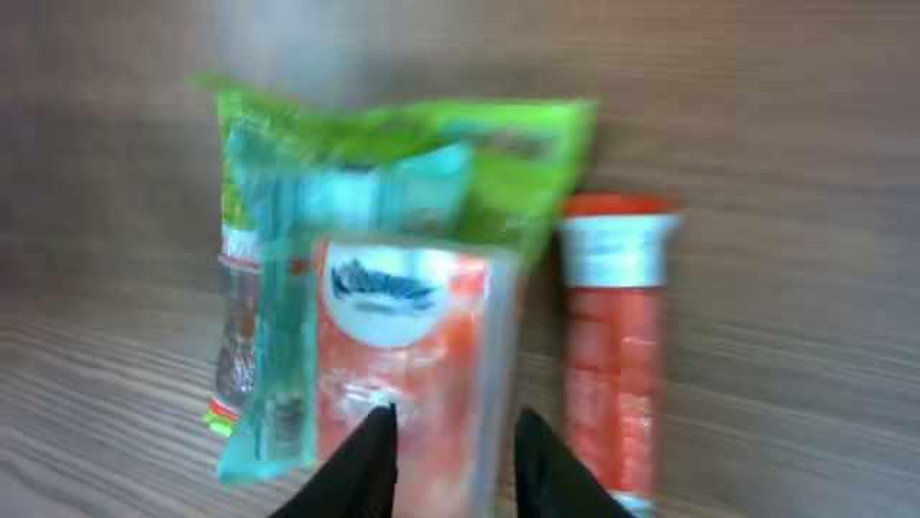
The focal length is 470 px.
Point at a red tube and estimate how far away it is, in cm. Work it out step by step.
Location: (618, 225)
Edge pixels: (568, 349), (660, 357)
Apparent size = √((660 − 568)² + (357 − 349)²) = 92 px
Actual size ≈ 3.2 cm
Depth = focal length × actual size ÷ apparent size = 470 × 3.2 ÷ 92 = 16.3 cm
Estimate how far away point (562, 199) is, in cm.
16.4
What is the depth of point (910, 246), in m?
0.144
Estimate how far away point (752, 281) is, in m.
0.159
